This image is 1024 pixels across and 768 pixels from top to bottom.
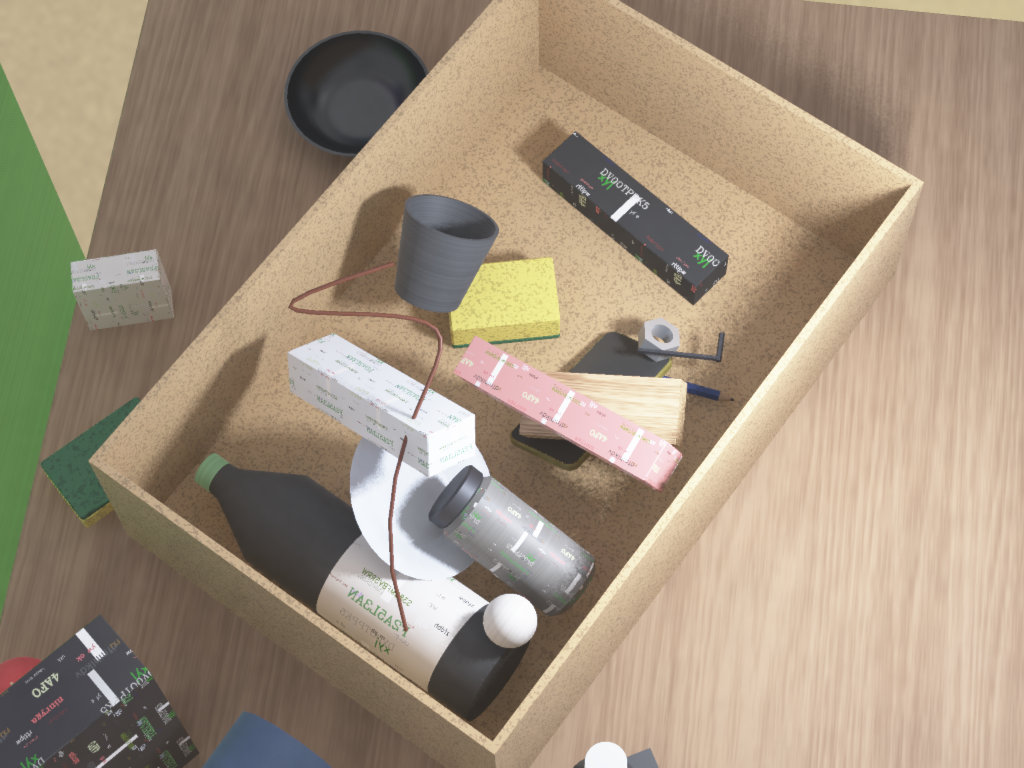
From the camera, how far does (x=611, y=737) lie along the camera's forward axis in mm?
1730

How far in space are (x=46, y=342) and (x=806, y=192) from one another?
1.153m

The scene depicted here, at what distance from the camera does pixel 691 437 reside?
6.025ft

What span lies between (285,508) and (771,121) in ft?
1.748

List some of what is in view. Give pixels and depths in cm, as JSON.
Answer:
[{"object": "sponge", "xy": [508, 304], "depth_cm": 184.9}]

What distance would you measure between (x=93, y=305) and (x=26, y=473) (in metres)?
0.820

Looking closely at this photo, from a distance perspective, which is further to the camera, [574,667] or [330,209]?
[330,209]

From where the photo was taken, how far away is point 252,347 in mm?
1792

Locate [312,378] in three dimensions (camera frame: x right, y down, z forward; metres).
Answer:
(-0.163, -0.004, 1.712)

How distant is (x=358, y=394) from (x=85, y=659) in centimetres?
30.3

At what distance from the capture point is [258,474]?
1.758 metres

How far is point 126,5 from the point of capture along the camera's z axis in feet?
9.840

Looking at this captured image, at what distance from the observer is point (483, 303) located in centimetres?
185.0

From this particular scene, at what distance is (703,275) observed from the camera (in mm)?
1859

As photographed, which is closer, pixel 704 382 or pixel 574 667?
pixel 574 667

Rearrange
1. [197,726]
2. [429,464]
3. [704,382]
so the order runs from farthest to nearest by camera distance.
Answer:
[704,382] → [197,726] → [429,464]

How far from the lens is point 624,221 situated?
188.3 centimetres

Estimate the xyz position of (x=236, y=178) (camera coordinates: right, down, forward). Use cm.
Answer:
(-25.7, -19.2, 195.6)
